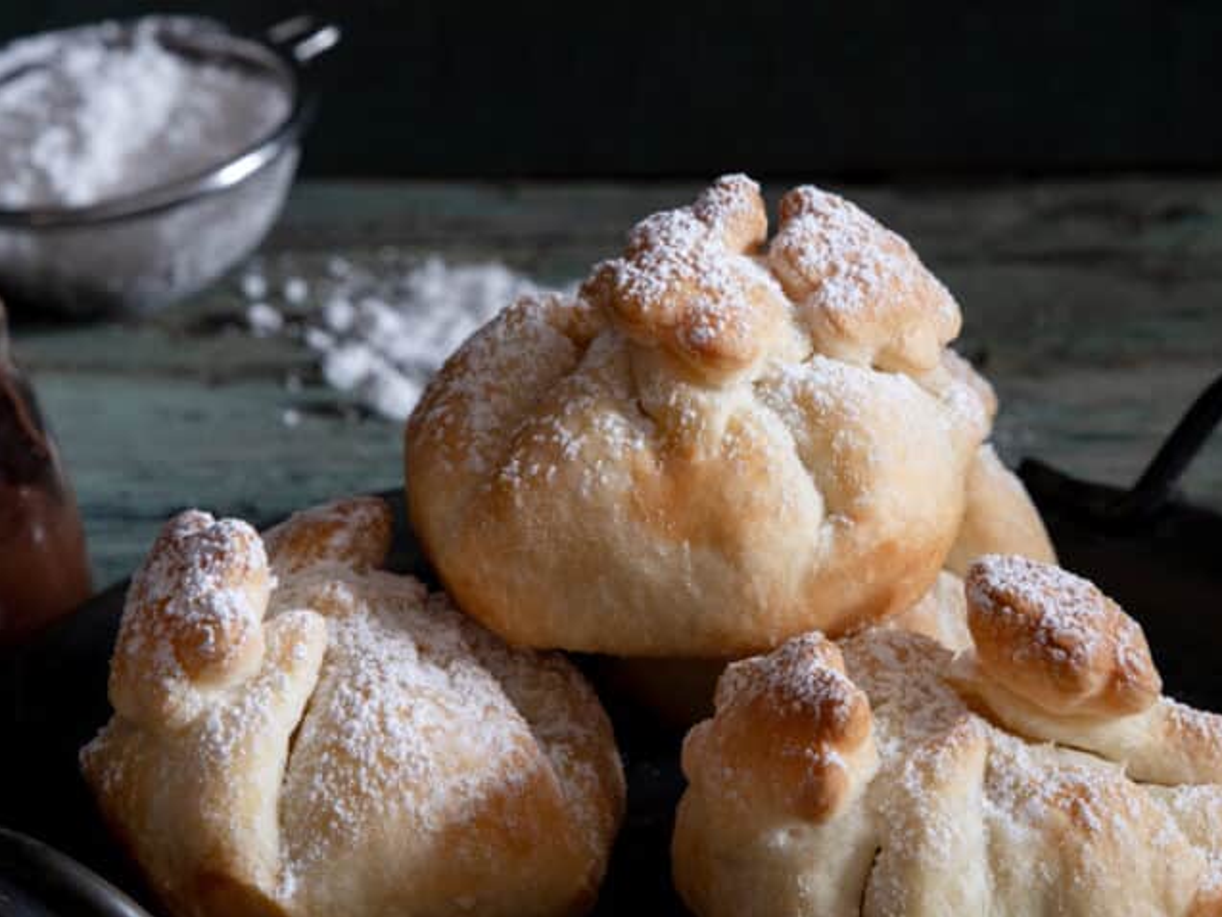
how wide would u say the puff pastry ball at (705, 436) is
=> approx. 8 cm
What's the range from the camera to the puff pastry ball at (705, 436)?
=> approx. 46 cm
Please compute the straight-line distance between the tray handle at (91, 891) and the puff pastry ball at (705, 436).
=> approx. 10 cm
